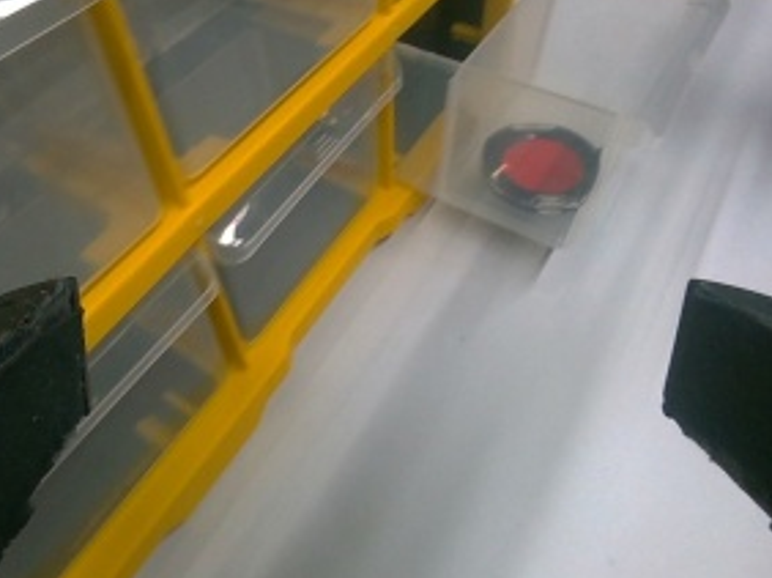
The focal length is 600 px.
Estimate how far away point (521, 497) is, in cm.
23.3
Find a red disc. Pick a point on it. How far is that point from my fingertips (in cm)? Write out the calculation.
Where the fingertips would meet: at (373, 299), depth ≈ 11.4 cm
Red disc: at (543, 168), depth ≈ 24.8 cm
Ahead = object depth - fingertip depth = 24.8 - 11.4 = 13.4 cm
Right of the fingertips ≈ 8.2 cm
Down from the fingertips ≈ -4.6 cm
Distance = sqrt(ahead^2 + right^2 + down^2) = sqrt(13.4^2 + 8.2^2 + (-4.6)^2) = 16.4 cm
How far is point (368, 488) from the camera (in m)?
0.240
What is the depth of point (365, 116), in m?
0.236
